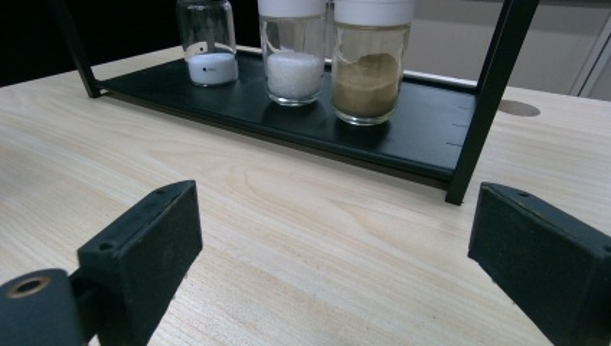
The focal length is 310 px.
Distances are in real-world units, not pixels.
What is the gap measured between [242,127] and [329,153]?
3.12 inches

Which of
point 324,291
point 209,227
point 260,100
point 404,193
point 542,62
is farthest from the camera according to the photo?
point 542,62

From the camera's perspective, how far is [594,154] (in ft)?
0.871

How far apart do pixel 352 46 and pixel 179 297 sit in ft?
0.658

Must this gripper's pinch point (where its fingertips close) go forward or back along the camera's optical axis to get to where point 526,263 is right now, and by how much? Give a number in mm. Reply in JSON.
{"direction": "back", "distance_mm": 35}

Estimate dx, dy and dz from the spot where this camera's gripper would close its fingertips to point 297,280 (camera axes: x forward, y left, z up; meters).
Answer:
(0.042, 0.012, -0.046)

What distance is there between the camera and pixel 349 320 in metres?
0.137

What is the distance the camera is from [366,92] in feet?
0.815

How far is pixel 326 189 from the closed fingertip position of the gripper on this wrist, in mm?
104

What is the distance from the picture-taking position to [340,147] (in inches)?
9.22

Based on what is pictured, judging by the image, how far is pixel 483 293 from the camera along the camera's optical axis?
150mm

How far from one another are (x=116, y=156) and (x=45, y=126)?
10.7 centimetres

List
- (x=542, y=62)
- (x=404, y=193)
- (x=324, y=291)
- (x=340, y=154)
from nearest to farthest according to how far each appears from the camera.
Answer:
(x=324, y=291) → (x=404, y=193) → (x=340, y=154) → (x=542, y=62)

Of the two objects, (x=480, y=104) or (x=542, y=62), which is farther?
(x=542, y=62)

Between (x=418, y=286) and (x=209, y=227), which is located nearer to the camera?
(x=418, y=286)

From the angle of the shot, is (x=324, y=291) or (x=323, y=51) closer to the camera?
(x=324, y=291)

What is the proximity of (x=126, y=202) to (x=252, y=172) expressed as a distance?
8.5 cm

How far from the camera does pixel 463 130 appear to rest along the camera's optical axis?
10.50 inches

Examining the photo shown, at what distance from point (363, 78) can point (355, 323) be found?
17.7cm

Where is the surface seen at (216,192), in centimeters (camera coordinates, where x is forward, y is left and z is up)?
(21.2, 6.0, -1.3)

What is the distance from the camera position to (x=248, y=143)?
0.882 feet

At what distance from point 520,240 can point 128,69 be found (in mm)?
500

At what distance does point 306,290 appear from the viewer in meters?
0.150

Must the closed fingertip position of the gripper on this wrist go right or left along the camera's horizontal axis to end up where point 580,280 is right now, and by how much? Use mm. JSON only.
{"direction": "right", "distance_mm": 47}

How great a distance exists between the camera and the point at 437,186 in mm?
222

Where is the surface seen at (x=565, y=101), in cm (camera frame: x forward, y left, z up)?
(37.1, -31.1, 8.5)

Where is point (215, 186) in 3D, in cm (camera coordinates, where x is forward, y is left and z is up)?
(21.7, 6.2, -0.9)
